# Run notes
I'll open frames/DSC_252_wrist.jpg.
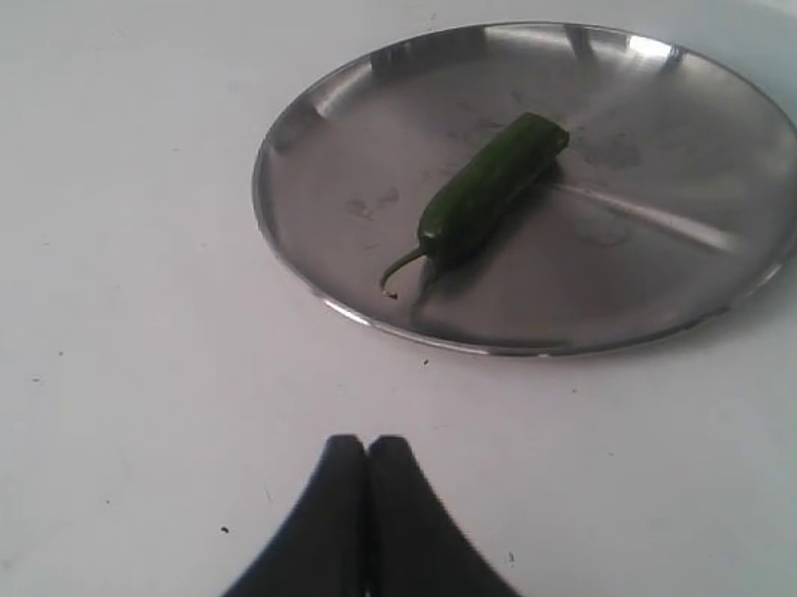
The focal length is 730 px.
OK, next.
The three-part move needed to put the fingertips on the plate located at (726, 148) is 7.1 inches right, 0.4 inches up and 10.5 inches forward.
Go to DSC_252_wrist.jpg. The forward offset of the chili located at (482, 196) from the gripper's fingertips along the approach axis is 9.0 inches.
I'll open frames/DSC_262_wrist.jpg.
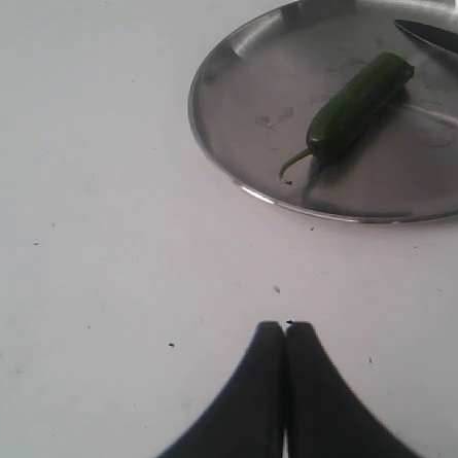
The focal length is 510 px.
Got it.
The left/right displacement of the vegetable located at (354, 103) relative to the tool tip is 1.9 inches right.
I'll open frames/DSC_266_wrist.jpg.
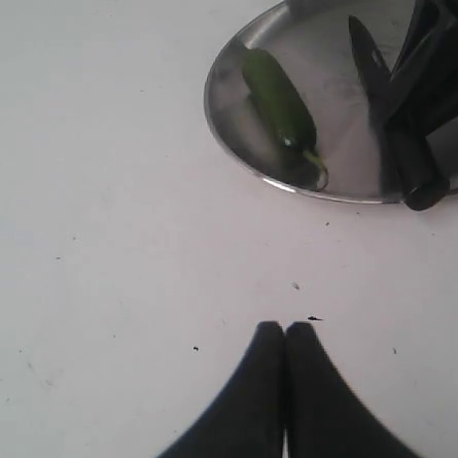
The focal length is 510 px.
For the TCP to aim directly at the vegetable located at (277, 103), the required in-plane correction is 0.1 inches left and 1.2 inches up.
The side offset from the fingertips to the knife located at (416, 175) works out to 2.8 inches right.
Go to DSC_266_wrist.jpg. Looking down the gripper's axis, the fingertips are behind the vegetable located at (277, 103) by 9.3 inches.
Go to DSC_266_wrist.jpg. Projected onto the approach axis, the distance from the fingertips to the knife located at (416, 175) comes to 6.2 inches.
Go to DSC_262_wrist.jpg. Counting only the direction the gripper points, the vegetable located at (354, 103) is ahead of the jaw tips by 9.2 inches.
